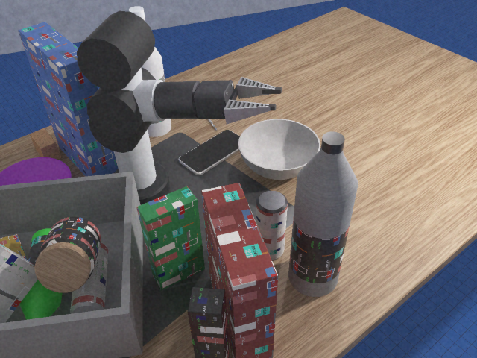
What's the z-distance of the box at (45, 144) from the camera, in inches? 42.0
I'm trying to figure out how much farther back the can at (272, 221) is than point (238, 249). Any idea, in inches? 7.1
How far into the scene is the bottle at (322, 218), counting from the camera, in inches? 27.0
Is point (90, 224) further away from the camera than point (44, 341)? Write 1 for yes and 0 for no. 1
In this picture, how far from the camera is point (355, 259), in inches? 34.5
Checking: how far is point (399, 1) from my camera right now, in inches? 142.7
